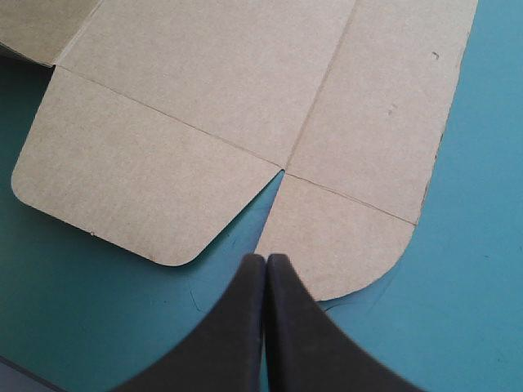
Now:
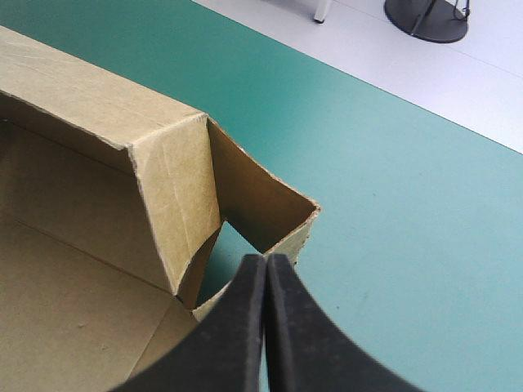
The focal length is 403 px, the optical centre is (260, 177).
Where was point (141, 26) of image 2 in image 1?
out of view
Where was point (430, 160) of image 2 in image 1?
out of view
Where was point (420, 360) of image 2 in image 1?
[520, 52]
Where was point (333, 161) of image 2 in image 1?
out of view
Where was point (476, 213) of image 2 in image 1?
out of view
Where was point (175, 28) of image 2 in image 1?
out of view
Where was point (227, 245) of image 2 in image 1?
out of view
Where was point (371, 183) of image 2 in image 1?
out of view
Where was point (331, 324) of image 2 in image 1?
on the gripper
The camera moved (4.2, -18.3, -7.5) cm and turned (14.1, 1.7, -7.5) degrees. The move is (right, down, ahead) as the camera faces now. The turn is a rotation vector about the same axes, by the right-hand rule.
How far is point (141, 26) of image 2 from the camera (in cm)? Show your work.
In image 1: out of view, so can't triangulate
Depth ≈ 68.3 cm
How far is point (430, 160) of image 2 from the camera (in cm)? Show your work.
In image 1: out of view, so can't triangulate
Depth ≈ 59.9 cm
